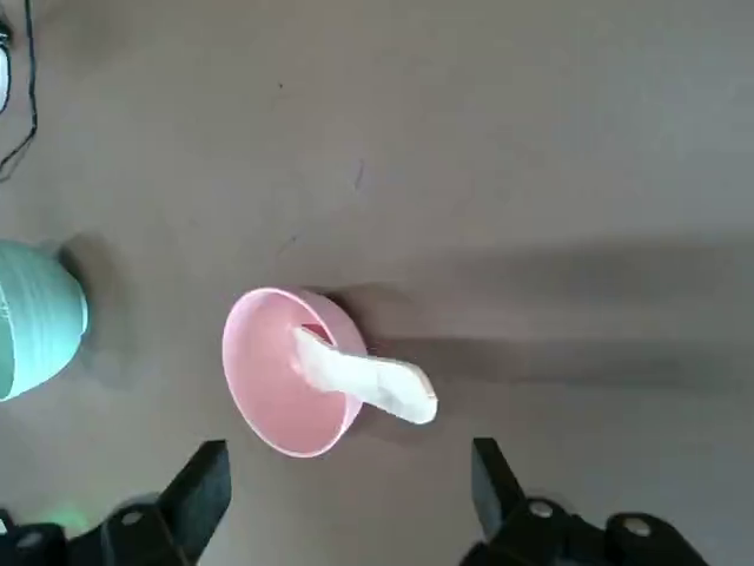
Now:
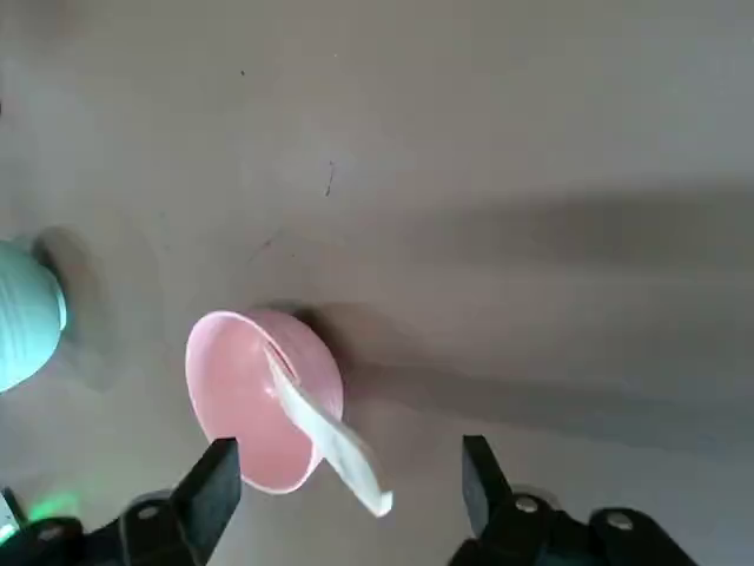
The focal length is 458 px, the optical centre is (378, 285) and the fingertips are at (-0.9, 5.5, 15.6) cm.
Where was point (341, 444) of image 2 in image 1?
[385, 373]
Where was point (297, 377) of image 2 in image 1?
[332, 341]
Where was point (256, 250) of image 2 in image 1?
[283, 245]
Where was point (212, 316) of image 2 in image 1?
[254, 293]
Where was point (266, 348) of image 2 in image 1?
[298, 324]
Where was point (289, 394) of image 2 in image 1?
[322, 359]
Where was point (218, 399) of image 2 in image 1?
[252, 373]
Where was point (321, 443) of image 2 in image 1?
[359, 391]
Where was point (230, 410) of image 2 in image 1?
[261, 384]
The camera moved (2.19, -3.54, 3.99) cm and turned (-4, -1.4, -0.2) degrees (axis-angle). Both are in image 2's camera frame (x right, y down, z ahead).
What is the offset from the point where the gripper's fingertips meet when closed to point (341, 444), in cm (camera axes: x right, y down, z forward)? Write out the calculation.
Same point in image 1: (385, 373)
Lens distortion: small
Without the rotation = (385, 373) rotated by (4, 1.4, 0.2) degrees = (396, 340)
Shift in y = 340 - 444 = -104 px
Pixels from centre = 340 - 285 = 55 px
Depth = (focal length * move down - pixels from centre * move ahead) / shift = (458 * (-3.54) - 55 * 3.99) / (-104) = (-1621.32 - 219.45) / (-104) = -1840.77 / (-104) = 17.7 cm
Right of the camera = (x - centre x) * depth / focal length = (341 - 378) * 17.7 / 458 = -1.4 cm
Down from the camera = (y - centre y) * depth / focal length = (444 - 285) * 17.7 / 458 = 6.1 cm
From the fingertips = (right, down, depth) - fingertips = (-1.4, 6.1, 17.7) - (-0.9, 5.5, 15.6) = (-0.5, 0.6, 2.1) cm
Between the fingers? no
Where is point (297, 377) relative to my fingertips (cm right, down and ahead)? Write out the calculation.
Same point in image 1: (332, 341)
Lens distortion: small
Without the rotation = (332, 341) rotated by (4, 1.4, 0.2) degrees = (343, 309)
Shift in y = 309 - 377 = -68 px
Pixels from centre = 309 - 285 = 24 px
Depth = (focal length * move down - pixels from centre * move ahead) / shift = (458 * (-3.54) - 24 * 3.99) / (-68) = (-1621.32 - 95.76) / (-68) = -1717.08 / (-68) = 25.3 cm
Right of the camera = (x - centre x) * depth / focal length = (297 - 378) * 25.3 / 458 = -4.5 cm
Down from the camera = (y - centre y) * depth / focal length = (377 - 285) * 25.3 / 458 = 5.1 cm
From the fingertips = (right, down, depth) - fingertips = (-4.5, 5.1, 25.3) - (-0.9, 5.5, 15.6) = (-3.6, -0.4, 9.7) cm
Between the fingers? no
